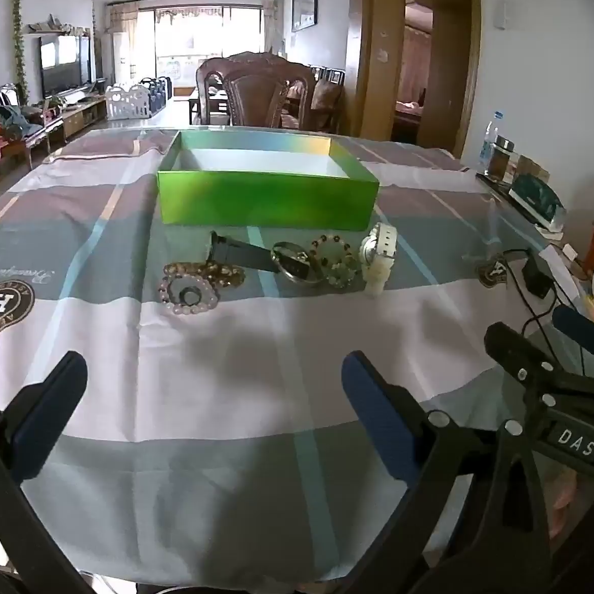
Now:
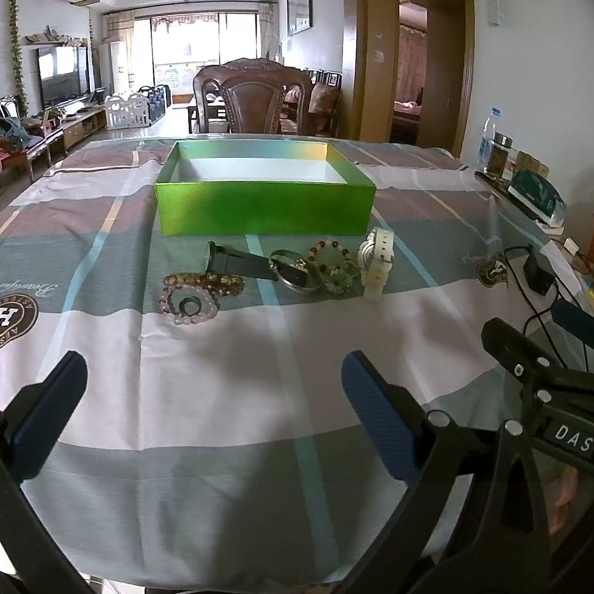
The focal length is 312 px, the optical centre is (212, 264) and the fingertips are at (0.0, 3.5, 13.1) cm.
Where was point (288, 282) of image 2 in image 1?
[290, 275]
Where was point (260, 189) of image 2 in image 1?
[262, 181]
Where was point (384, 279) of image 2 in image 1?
[386, 275]
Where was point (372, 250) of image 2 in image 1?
[375, 246]
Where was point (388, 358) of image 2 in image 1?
[387, 354]
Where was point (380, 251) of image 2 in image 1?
[383, 247]
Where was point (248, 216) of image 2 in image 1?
[250, 208]
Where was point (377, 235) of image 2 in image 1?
[380, 230]
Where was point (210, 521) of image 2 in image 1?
[207, 516]
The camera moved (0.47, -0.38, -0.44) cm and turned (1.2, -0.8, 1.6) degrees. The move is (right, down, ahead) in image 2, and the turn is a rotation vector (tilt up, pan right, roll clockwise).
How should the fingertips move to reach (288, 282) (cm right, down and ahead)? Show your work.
Match in image 1: (290, 275)
Lens distortion: small
Corrected for the turn = (290, 275) rotated by (-1.2, 0.8, -1.6) degrees = (295, 279)
Parallax in x = 295 - 288 = 7 px, too small to triangulate
Depth by eye ≈ 30.2 cm
Right of the camera ≈ 7.5 cm
Down from the camera ≈ 1.9 cm
From the fingertips = (right, down, depth) - fingertips = (7.5, 1.9, 30.2) - (0.0, 3.5, 13.1) = (7.5, -1.6, 17.1) cm
Between the fingers? no
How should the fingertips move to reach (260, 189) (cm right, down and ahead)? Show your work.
Match in image 1: (262, 181)
Lens distortion: small
Corrected for the turn = (262, 181) rotated by (-1.2, 0.8, -1.6) degrees = (264, 186)
Parallax in x = 264 - 260 = 4 px, too small to triangulate
Depth by eye ≈ 35.0 cm
Right of the camera ≈ 5.6 cm
Down from the camera ≈ -8.6 cm
From the fingertips = (right, down, depth) - fingertips = (5.6, -8.6, 35.0) - (0.0, 3.5, 13.1) = (5.6, -12.1, 21.9) cm
Between the fingers? no
